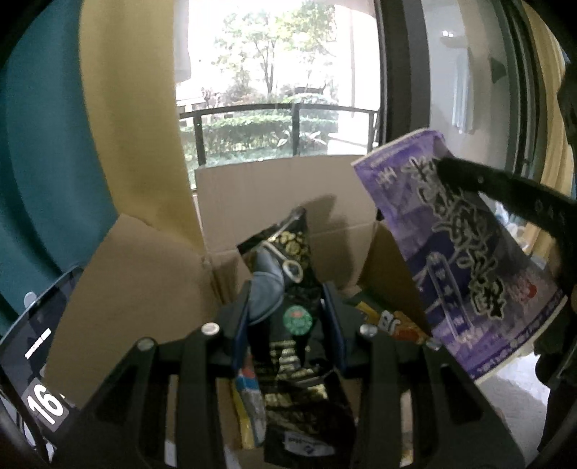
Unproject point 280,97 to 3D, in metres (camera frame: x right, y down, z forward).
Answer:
(-0.048, -1.059, 1.503)

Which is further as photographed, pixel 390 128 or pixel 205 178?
pixel 390 128

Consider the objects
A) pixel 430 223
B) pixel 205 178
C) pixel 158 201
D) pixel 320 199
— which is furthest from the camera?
pixel 320 199

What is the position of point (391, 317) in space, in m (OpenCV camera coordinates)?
(0.139, 0.113, 0.255)

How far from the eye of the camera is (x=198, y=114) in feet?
4.323

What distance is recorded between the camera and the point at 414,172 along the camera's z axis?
13.3 centimetres

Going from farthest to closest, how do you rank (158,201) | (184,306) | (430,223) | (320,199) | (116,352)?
(320,199)
(158,201)
(184,306)
(430,223)
(116,352)

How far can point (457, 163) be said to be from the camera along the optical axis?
0.373ft

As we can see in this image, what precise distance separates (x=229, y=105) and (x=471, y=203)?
1655 mm

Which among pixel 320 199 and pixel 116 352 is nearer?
pixel 116 352

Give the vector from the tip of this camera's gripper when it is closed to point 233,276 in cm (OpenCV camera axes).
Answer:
(-7.2, 2.5, 15.9)

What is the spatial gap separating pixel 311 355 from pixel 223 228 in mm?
221

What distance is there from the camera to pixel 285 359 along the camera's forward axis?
77 mm

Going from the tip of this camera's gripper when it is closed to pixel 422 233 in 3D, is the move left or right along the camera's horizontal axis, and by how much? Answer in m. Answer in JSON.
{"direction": "right", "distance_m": 0.091}

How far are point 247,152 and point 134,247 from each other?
157.8 centimetres

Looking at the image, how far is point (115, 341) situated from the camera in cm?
9.2

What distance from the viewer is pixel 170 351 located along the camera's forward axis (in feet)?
0.208

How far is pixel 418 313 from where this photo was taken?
0.864ft

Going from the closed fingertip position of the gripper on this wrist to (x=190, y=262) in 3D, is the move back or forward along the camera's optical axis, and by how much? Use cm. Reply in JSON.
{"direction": "forward", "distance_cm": 9.7}

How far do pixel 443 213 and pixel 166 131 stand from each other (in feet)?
0.750

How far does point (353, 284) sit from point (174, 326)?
1.056 ft

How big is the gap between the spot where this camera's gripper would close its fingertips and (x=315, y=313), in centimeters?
4.3

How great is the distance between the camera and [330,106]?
5.332 ft

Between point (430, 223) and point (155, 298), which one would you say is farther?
point (155, 298)

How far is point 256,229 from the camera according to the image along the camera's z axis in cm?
28.5

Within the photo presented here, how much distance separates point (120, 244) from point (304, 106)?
1.751 meters

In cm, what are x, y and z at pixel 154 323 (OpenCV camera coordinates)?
(-9.5, 6.6, 12.9)
